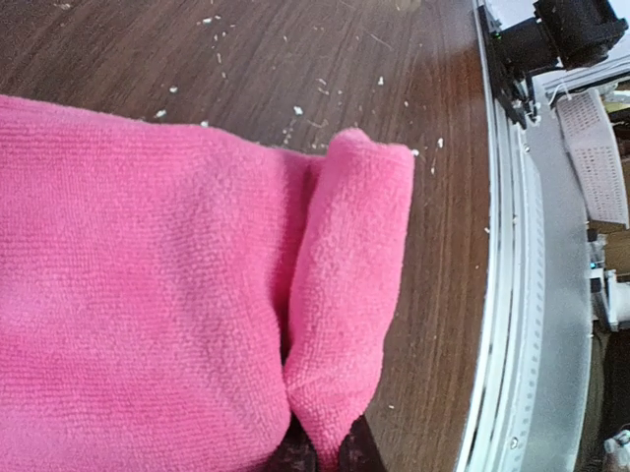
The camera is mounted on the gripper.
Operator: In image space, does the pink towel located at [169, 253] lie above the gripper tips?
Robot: Yes.
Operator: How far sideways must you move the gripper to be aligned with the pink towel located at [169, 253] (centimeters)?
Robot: 3.5 centimeters left.
